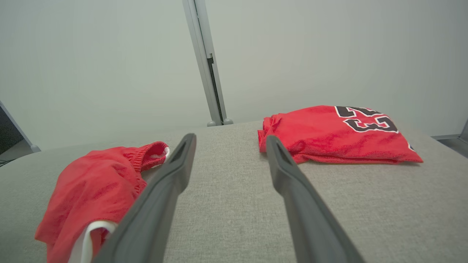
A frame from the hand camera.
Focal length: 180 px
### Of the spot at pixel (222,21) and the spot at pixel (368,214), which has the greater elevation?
the spot at pixel (222,21)

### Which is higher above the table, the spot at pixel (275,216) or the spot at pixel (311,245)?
the spot at pixel (311,245)

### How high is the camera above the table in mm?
~188 millimetres

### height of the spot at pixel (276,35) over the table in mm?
~154 millimetres

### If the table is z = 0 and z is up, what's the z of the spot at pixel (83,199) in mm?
~69 millimetres

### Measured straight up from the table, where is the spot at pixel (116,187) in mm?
~66 millimetres

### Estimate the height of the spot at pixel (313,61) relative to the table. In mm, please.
~61 millimetres

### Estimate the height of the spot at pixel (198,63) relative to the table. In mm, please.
~104 millimetres

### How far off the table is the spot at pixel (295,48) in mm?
~109 millimetres

